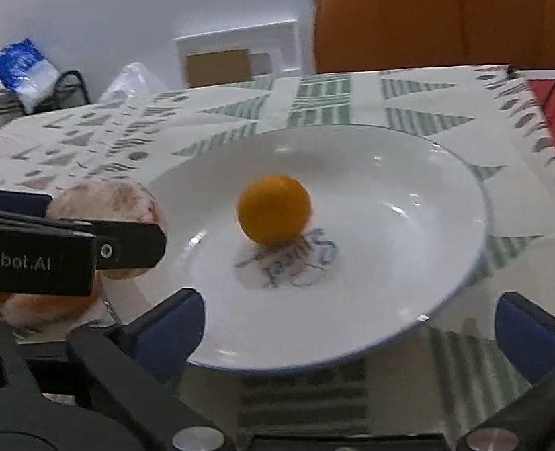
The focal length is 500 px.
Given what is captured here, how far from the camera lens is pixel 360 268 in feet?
0.864

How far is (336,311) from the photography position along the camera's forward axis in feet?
0.790

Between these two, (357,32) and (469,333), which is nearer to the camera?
(469,333)

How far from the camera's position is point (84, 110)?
0.599m

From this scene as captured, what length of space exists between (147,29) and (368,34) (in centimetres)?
134.3

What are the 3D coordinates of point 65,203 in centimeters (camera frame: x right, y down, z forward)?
(-11.2, -0.9, 24.7)

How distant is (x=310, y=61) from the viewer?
5.603ft

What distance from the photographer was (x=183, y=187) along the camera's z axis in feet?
1.054

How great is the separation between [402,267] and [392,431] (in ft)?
0.307

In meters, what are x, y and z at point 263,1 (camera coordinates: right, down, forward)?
(-0.064, -0.775, 1.632)

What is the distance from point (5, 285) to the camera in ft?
0.433

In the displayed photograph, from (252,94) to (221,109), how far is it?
0.158 ft

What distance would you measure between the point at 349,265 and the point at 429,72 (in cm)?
31.5

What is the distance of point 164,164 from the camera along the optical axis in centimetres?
41.6

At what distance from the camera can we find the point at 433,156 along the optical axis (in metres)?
0.282

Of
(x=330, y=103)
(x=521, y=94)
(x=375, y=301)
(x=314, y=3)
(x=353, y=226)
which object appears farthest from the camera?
(x=314, y=3)

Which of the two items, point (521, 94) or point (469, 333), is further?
point (521, 94)

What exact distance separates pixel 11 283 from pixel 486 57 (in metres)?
0.764

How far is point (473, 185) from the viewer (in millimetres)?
246

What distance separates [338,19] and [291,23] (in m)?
1.055

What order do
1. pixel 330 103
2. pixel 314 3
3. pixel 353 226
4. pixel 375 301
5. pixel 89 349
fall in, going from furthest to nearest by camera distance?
pixel 314 3, pixel 330 103, pixel 353 226, pixel 375 301, pixel 89 349

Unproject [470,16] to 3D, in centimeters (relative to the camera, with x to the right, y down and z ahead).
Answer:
(30.0, -32.8, 69.9)

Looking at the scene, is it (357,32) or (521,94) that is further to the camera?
(357,32)
